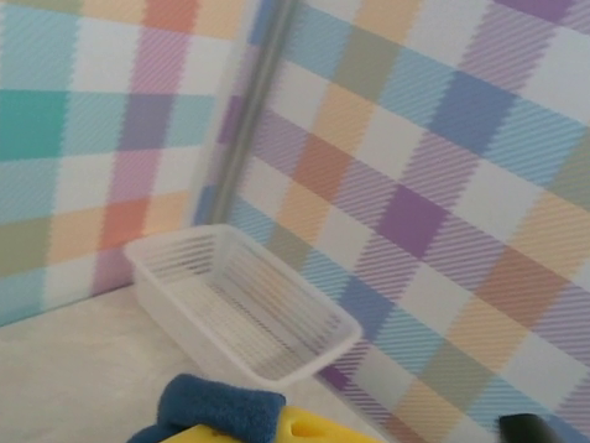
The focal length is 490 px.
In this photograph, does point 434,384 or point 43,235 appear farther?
point 434,384

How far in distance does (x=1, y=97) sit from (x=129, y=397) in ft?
1.33

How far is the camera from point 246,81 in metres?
0.83

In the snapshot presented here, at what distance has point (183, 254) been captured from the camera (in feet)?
2.87

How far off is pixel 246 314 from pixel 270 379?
154 mm

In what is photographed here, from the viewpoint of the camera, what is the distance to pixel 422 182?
2.405 ft

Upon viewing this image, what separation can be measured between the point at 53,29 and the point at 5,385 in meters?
0.43

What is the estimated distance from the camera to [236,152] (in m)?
0.88

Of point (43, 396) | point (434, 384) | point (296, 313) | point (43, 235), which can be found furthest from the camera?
point (296, 313)

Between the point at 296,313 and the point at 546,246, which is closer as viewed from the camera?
the point at 546,246

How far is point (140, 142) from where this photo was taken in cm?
71.1

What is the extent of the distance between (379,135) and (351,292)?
0.26 meters

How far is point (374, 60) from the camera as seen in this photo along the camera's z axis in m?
0.74

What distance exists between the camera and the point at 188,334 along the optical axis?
2.329ft

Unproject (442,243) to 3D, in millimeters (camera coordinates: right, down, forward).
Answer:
(216, 33, 731)

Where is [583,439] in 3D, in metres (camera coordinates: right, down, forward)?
(0.391, 0.297, 0.663)

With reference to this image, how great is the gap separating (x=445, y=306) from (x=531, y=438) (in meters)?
0.49

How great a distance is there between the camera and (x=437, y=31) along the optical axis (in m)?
0.69

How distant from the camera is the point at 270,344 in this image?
2.739ft

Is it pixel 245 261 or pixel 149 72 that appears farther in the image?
pixel 245 261

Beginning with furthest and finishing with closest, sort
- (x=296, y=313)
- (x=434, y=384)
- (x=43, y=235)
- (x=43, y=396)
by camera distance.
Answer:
(x=296, y=313) > (x=434, y=384) > (x=43, y=235) > (x=43, y=396)

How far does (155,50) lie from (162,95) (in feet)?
0.23

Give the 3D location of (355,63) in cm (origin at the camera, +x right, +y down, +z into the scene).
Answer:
(9.1, -23.9, 76.0)
